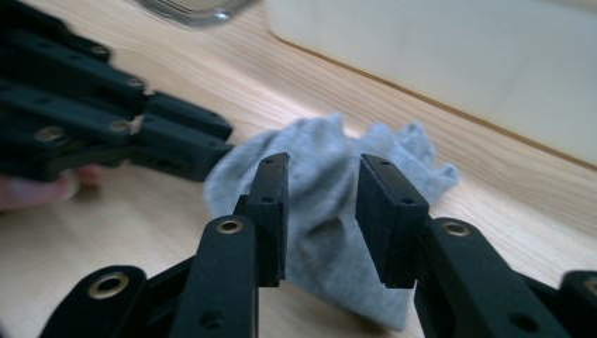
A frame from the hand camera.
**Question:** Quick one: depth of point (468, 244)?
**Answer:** about 0.060 metres

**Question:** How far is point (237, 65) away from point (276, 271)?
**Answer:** about 0.173 metres

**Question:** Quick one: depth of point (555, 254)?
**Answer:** about 0.134 metres

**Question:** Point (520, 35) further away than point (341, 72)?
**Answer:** no

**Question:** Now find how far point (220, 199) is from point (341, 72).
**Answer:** about 0.121 metres

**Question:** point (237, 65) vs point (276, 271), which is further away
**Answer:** point (237, 65)

